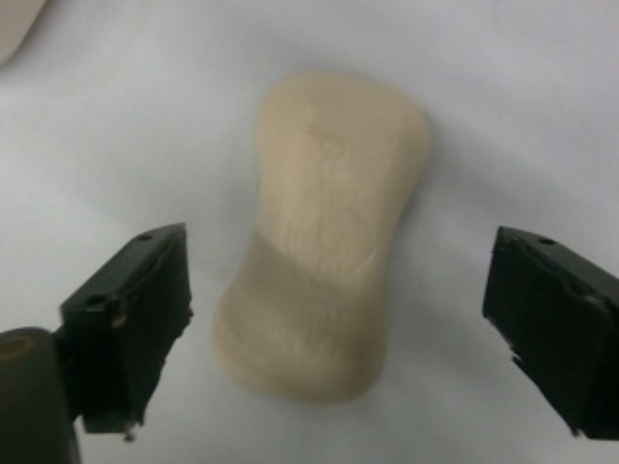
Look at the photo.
Q: Which one is deeper in the image, the soap located at (325, 232) or the white sheet located at (563, 95)?
A. the white sheet B. the soap
A: A
Q: dist the point at (501, 294) to the white sheet located at (563, 95)?
A. 32 millimeters B. 19 millimeters C. 54 millimeters D. 91 millimeters
A: D
Q: How far back from the lens is the point at (519, 275)?
A. 88 millimeters B. 167 millimeters
A: A
Q: Depth estimate for the point at (99, 298), please.
A. 66 millimeters B. 111 millimeters
A: A
Q: Which of the point at (113, 287) and the point at (308, 145) is at the greater distance from the camera?
A. the point at (113, 287) B. the point at (308, 145)
A: B
